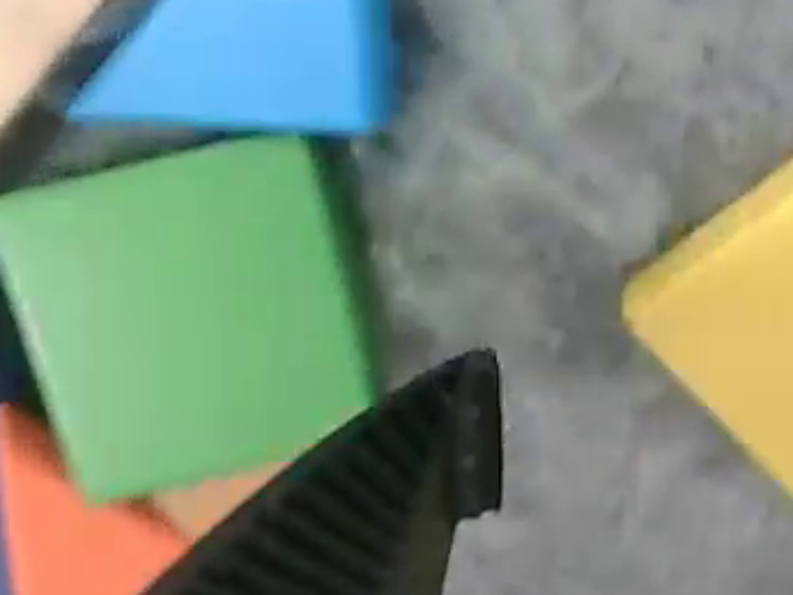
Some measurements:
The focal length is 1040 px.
In this image, the depth of the blue triangle at pixel 267,37 is roughly four inches.
Looking through the camera, the green square is about four inches away.
